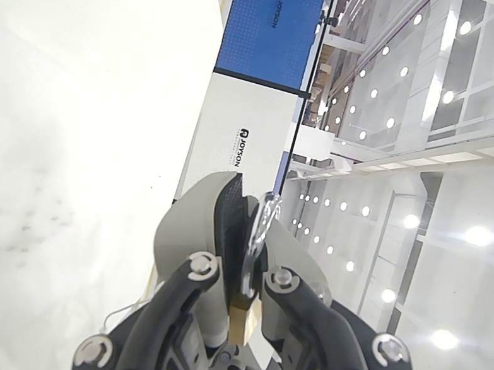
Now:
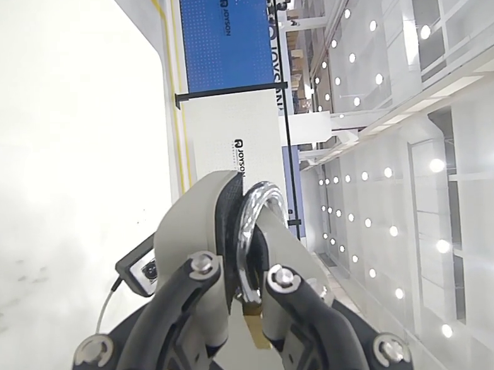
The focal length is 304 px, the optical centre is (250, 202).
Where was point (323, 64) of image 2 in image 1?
[346, 88]
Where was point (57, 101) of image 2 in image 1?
[139, 52]
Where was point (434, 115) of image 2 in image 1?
[426, 175]
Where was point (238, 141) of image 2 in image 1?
[244, 131]
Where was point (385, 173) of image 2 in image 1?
[363, 210]
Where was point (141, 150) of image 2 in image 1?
[178, 119]
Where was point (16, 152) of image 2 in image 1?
[93, 92]
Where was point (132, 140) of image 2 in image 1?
[176, 107]
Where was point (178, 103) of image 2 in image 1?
hidden
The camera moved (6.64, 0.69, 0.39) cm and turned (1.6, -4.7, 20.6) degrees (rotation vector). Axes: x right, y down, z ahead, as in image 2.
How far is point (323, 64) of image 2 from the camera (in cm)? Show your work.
Match in image 1: (346, 88)
Lens distortion: small
Without the rotation = (346, 88) rotated by (-1.6, 4.7, -20.6) degrees = (326, 64)
Shift in x = 326 - 323 = 3 px, too small to triangulate
Depth by eye ≈ 778.9 cm
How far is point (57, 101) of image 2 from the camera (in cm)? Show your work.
Match in image 1: (139, 52)
Lens distortion: too large to triangulate
Depth by eye ≈ 29.2 cm
